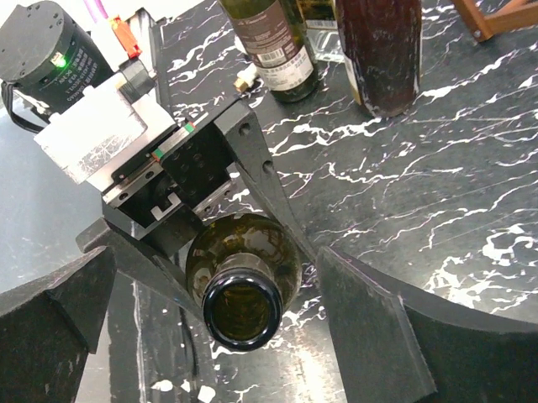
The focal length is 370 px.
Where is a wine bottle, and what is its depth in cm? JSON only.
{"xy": [266, 21], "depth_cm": 37.7}
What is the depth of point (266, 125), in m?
0.515
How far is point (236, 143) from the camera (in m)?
0.211
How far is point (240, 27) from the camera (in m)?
0.391
